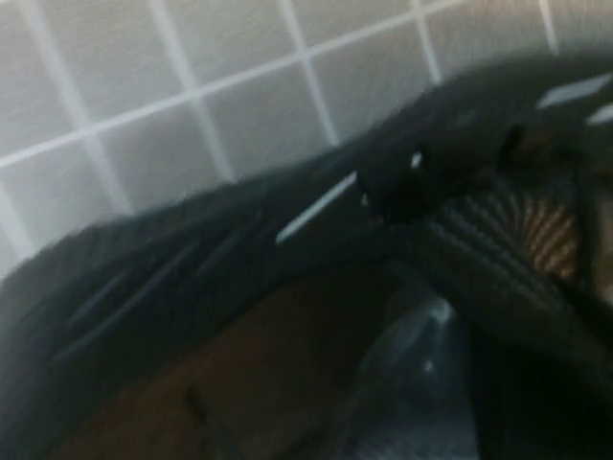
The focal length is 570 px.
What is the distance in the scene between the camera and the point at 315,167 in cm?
20.3

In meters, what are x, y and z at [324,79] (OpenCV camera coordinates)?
(0.009, -0.054, 0.197)

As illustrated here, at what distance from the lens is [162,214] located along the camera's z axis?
20.7 centimetres

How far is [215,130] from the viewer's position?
0.201 m

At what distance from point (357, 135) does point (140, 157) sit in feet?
0.252

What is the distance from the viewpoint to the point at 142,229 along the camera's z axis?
207 mm

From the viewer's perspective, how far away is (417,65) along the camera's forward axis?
7.71 inches

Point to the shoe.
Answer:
[202, 278]

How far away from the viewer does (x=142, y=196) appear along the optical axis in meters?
0.206

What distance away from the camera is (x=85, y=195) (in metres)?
0.207

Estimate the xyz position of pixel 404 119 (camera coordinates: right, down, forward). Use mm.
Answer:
(37, -41, 199)

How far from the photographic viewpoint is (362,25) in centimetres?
19.3

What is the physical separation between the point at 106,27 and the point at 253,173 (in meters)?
0.068

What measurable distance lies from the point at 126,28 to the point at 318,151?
0.076 m

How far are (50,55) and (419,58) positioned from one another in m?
0.124
